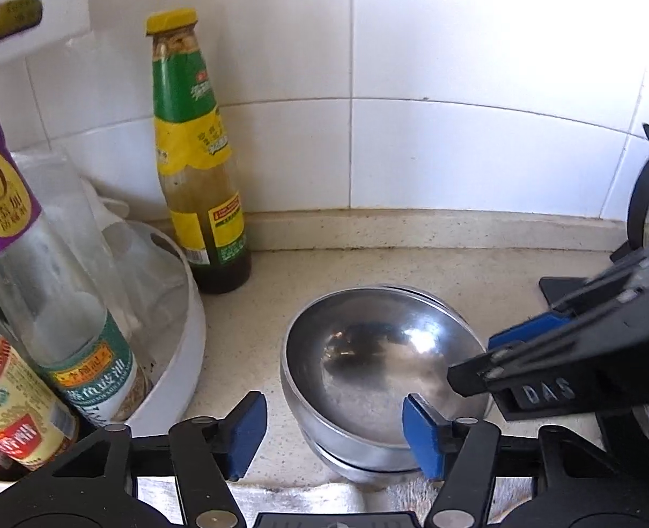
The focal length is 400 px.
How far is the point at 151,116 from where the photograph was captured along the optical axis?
343mm

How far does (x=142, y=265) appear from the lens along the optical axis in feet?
1.051

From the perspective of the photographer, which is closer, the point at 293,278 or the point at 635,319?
the point at 635,319

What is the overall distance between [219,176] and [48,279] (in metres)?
0.172

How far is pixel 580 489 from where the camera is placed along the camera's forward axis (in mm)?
56

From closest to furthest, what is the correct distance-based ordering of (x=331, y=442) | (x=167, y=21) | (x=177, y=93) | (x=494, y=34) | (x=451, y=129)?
(x=331, y=442) → (x=167, y=21) → (x=177, y=93) → (x=494, y=34) → (x=451, y=129)

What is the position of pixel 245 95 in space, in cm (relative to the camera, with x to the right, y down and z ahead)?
(-7.2, -15.4, 33.8)

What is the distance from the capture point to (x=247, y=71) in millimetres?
323

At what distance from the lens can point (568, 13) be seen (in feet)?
0.892

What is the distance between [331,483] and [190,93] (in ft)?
0.936

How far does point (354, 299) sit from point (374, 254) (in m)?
0.203

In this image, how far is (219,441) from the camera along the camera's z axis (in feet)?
0.312

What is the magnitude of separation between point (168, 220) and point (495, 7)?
387mm

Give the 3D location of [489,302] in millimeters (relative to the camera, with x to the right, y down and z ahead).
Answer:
(161, 35, 369)

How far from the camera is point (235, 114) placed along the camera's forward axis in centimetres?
34.9

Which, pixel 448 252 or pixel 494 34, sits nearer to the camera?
pixel 494 34

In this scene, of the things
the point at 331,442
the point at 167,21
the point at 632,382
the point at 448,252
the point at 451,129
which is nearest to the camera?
the point at 632,382

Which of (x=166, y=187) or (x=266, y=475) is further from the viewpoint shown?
(x=166, y=187)

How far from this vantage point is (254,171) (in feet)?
1.271

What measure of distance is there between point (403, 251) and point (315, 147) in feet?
0.478

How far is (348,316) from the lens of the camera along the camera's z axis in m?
0.226

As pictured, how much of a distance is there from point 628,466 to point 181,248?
43.1cm

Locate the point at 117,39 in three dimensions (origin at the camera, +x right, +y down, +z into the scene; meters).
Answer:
(-0.188, -0.210, 0.289)
